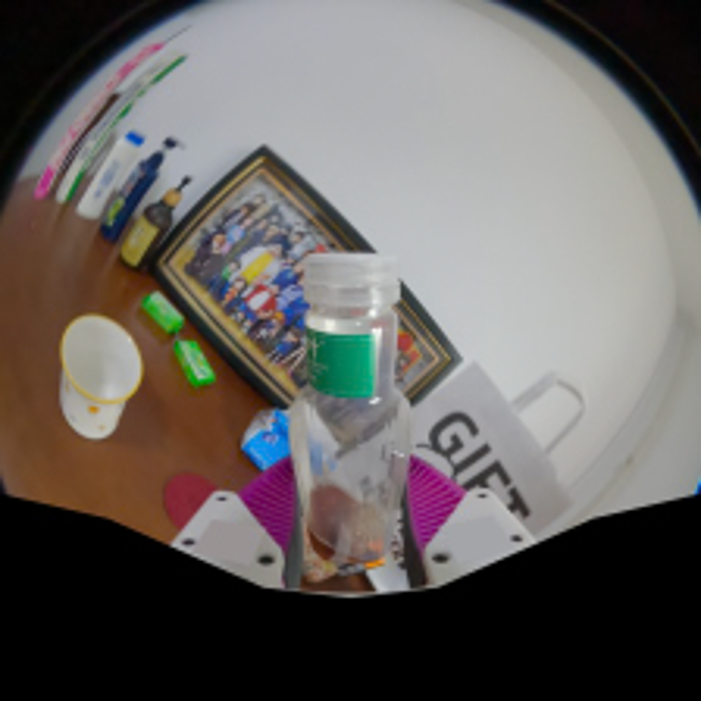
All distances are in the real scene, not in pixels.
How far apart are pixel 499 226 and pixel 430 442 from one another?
499 mm

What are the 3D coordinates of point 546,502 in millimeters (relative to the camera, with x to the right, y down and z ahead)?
(264, 209, 251)

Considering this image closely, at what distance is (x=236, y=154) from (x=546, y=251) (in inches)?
30.87

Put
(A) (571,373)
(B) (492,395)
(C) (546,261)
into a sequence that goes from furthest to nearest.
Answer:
(A) (571,373), (C) (546,261), (B) (492,395)

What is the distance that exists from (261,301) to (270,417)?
218mm

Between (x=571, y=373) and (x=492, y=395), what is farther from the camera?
(x=571, y=373)

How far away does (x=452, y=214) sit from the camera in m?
0.513

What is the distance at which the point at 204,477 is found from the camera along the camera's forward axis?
0.275 metres

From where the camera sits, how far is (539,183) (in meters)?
0.485

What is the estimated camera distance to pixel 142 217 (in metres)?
0.327

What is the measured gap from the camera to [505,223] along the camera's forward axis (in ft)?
1.706

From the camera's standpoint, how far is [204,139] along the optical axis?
16.41 inches

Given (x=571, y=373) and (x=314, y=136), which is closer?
(x=314, y=136)

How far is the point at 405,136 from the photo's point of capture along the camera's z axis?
17.85 inches

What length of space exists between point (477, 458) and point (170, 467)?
1.335 feet

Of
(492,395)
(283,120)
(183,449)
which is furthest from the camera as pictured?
(283,120)

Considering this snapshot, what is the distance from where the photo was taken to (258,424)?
372 millimetres

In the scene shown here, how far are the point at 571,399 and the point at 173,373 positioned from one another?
1.055m

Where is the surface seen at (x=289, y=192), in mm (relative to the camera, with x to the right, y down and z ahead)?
(-118, -294, 443)

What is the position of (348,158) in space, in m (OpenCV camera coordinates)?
(-0.007, -0.397, 0.467)

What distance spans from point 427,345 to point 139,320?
1.759 feet

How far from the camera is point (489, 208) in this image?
509 millimetres

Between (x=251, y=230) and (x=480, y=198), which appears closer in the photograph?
(x=251, y=230)
